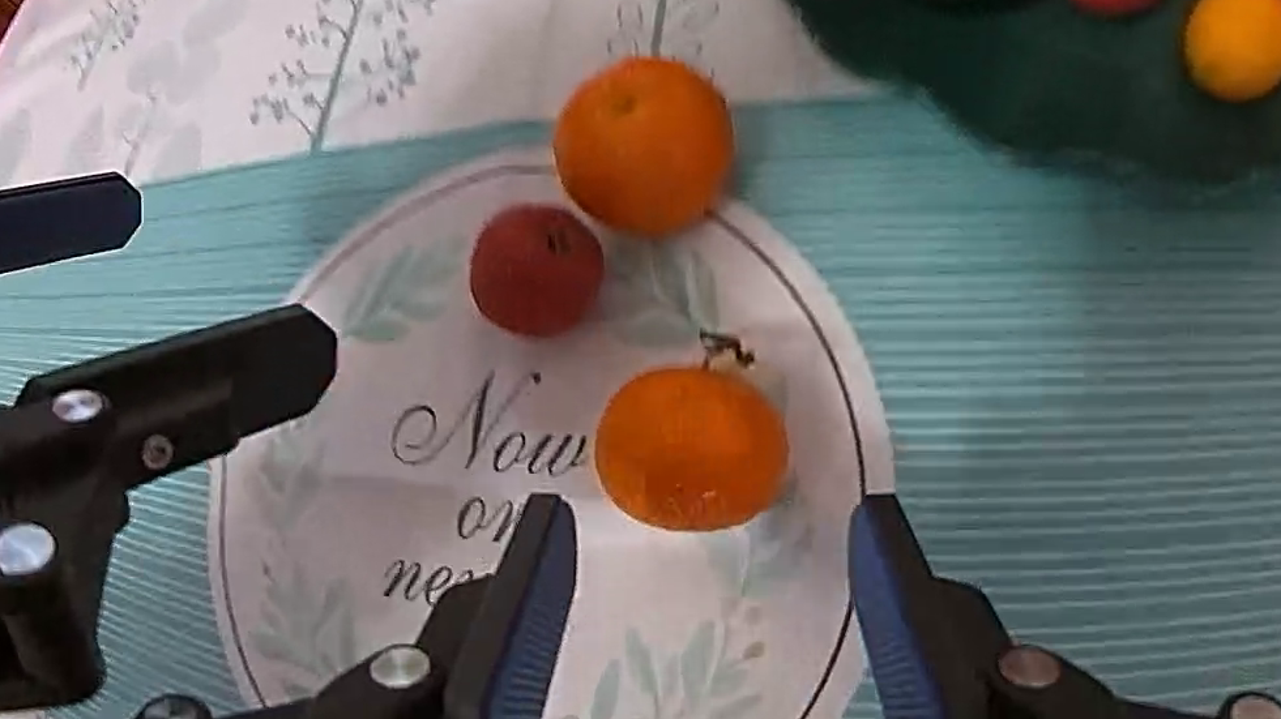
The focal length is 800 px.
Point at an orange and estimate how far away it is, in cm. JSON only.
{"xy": [645, 141], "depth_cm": 18.4}
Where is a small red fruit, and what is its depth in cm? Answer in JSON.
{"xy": [537, 265], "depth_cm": 18.6}
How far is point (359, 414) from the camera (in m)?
0.213
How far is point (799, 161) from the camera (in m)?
0.211
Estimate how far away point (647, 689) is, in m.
0.169
